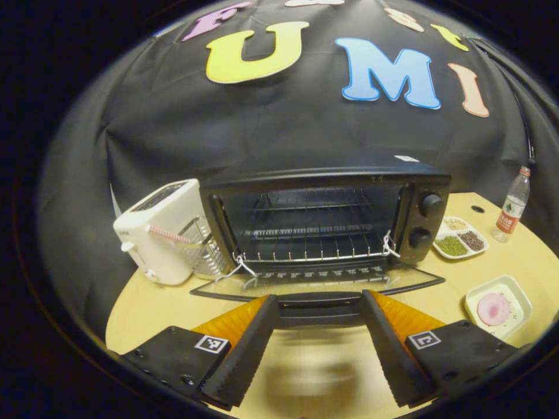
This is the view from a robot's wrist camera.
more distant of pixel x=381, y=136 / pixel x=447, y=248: Pixel x=381, y=136
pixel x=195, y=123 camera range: 48 cm
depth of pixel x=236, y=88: 42 cm
